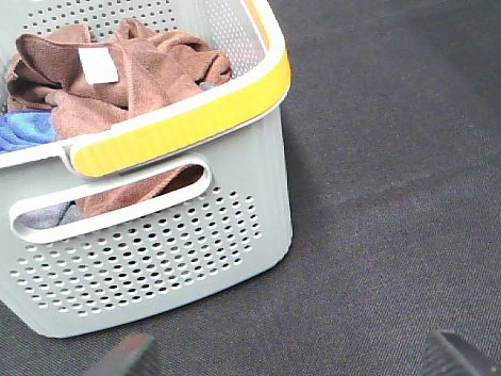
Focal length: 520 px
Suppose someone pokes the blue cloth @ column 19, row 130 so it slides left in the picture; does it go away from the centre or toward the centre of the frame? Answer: away from the centre
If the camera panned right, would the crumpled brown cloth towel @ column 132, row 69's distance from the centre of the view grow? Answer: yes
